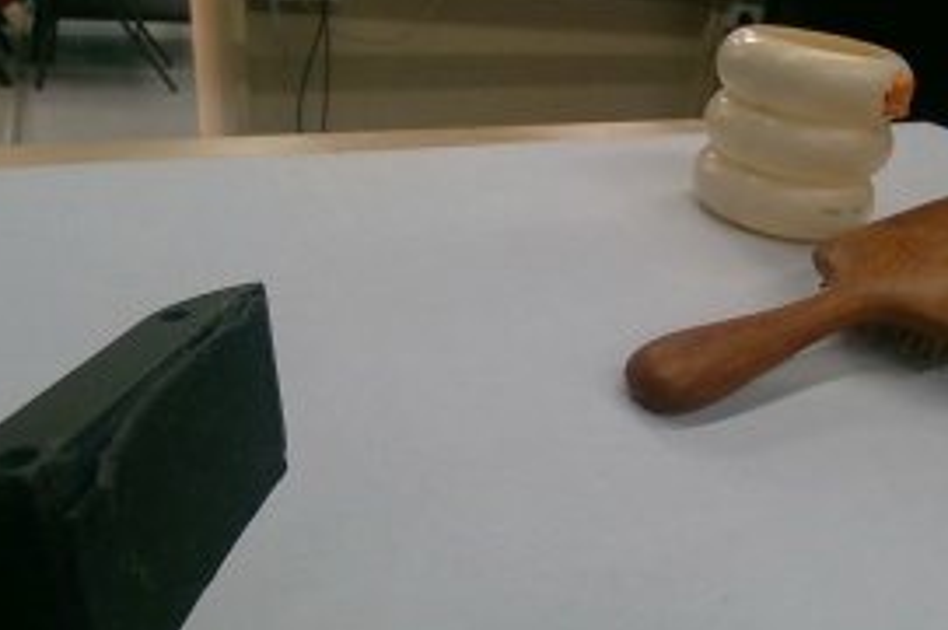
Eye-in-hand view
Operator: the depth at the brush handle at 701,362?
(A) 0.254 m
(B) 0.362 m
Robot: (A) 0.254 m
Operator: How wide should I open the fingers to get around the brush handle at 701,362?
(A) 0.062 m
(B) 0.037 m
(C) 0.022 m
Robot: (C) 0.022 m
